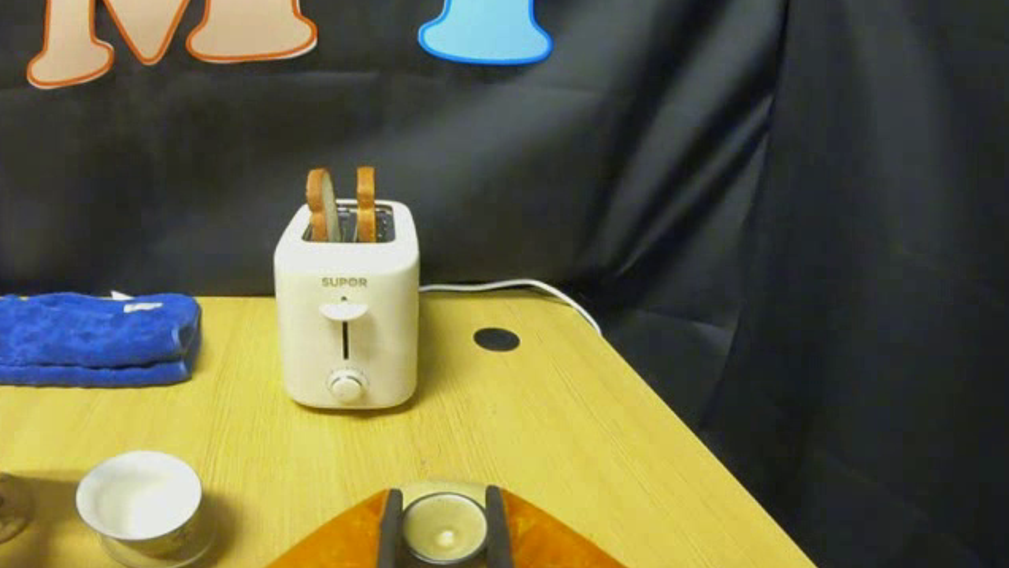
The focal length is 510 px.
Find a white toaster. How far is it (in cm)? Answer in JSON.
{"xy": [343, 280], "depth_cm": 39.9}
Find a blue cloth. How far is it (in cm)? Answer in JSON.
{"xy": [69, 340], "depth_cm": 45.7}
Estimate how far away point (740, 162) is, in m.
0.626
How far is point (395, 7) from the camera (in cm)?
53.0
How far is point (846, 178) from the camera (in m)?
0.512
